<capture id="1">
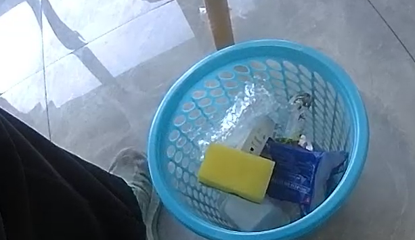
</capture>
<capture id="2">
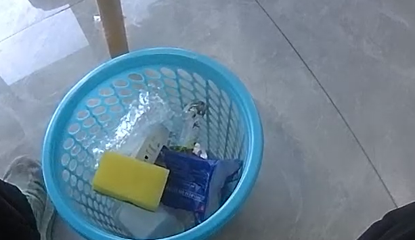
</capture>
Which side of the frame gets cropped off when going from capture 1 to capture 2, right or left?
Left.

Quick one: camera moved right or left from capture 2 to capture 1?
Left.

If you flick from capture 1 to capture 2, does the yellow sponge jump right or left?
Left.

